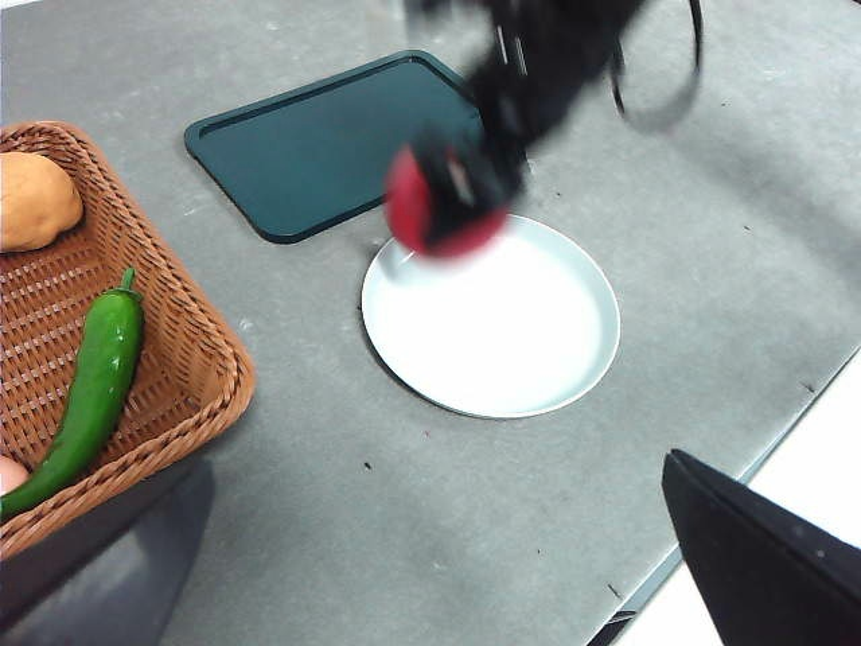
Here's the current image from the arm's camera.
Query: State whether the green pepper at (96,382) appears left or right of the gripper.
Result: Left.
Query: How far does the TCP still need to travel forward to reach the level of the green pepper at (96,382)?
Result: 8.3in.
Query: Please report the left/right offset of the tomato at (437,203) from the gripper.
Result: 0.1in to the left.
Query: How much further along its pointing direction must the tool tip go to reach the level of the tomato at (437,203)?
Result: 10.9in.
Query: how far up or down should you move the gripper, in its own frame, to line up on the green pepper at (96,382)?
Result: 3.3in down.
